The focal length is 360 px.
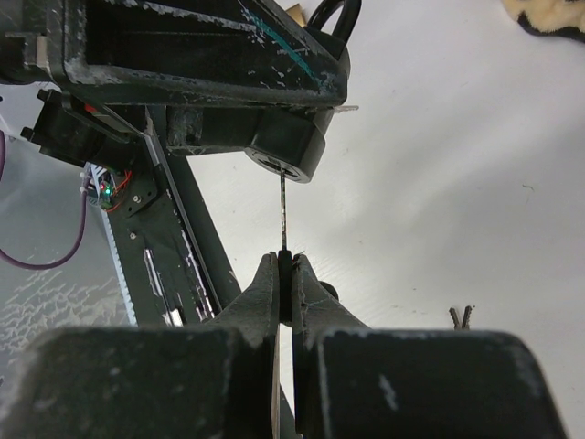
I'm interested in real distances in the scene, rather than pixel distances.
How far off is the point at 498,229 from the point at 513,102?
0.405 feet

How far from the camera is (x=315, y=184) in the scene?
0.408 m

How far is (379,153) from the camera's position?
1.260ft

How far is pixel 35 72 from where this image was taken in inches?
4.09

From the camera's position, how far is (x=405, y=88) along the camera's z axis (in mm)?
386

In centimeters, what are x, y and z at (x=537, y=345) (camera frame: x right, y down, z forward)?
(20.3, 10.3, 29.2)

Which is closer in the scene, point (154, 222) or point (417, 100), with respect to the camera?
point (417, 100)

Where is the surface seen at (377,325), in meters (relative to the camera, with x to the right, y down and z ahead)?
(0.083, 0.102, 0.349)

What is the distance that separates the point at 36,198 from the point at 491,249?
0.714m

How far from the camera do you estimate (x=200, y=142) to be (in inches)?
6.90

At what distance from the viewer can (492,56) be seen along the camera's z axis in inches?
13.95

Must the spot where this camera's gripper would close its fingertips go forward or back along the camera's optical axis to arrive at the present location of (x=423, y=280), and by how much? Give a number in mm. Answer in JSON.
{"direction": "forward", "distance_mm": 190}

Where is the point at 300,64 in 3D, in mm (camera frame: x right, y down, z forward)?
(3, -50, 115)

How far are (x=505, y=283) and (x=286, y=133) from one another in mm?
281

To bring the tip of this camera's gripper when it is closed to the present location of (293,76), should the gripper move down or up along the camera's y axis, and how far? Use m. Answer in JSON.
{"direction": "up", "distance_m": 0.063}

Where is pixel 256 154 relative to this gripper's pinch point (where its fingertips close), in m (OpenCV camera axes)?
(-0.011, -0.041, -0.021)

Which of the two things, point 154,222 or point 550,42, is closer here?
point 550,42

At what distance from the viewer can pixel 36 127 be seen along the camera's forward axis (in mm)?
409

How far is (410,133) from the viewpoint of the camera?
0.374 metres

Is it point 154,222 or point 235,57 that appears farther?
point 154,222

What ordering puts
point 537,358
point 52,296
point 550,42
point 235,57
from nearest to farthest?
point 235,57 → point 537,358 → point 550,42 → point 52,296

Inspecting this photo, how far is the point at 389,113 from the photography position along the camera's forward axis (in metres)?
0.388

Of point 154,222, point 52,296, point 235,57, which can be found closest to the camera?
point 235,57

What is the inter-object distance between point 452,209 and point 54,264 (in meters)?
0.506

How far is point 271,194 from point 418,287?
0.197 m

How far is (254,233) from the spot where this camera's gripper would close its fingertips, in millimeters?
284

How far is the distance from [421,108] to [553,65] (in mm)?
119
